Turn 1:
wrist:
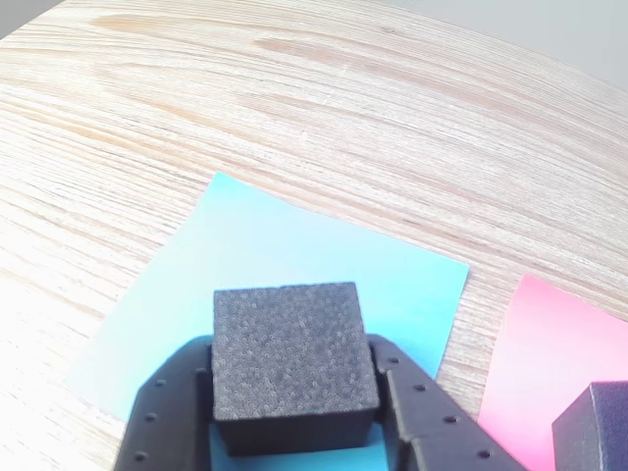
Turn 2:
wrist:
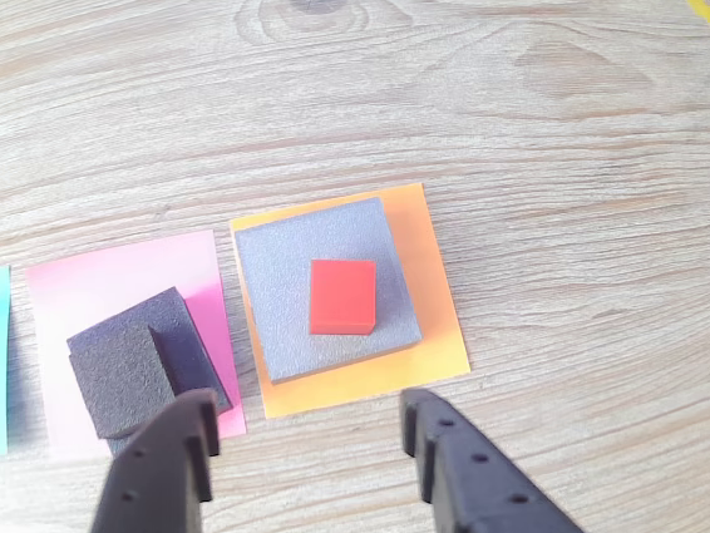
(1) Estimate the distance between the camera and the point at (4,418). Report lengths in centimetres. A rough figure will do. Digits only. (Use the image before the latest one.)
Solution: 11
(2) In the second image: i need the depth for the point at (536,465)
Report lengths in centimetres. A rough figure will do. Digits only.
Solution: 28
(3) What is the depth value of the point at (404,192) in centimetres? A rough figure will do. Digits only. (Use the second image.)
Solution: 33
